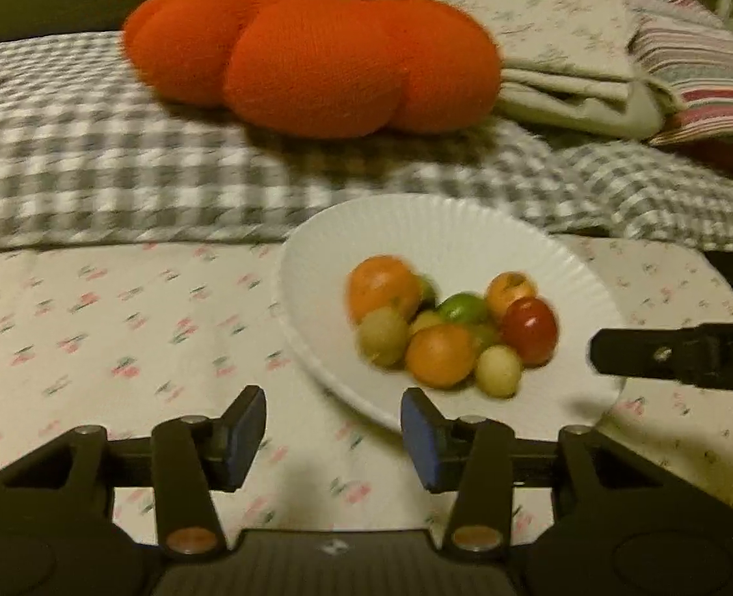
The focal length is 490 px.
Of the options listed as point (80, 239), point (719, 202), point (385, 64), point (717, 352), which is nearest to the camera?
point (717, 352)

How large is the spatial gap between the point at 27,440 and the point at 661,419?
370 mm

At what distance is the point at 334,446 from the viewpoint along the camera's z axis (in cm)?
22.8

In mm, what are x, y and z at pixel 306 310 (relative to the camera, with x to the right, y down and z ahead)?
(-31, 6, 251)

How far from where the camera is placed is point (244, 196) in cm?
32.8

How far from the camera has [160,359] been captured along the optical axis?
0.808ft

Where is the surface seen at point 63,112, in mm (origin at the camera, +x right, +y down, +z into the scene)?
(-245, -151, 318)

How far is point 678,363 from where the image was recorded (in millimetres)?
188

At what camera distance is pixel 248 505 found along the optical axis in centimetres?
19.4

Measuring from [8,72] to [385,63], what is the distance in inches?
19.76

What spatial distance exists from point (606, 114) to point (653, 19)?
22.3cm

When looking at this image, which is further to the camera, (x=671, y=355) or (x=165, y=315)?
(x=165, y=315)

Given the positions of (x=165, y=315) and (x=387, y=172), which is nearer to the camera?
(x=165, y=315)

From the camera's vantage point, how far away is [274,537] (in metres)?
0.062

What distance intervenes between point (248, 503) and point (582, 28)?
654 millimetres

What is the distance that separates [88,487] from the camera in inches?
2.67

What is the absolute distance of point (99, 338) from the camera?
250 mm

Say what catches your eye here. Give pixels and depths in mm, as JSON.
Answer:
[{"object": "orange pumpkin cushion", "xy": [313, 54], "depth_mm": 299}]
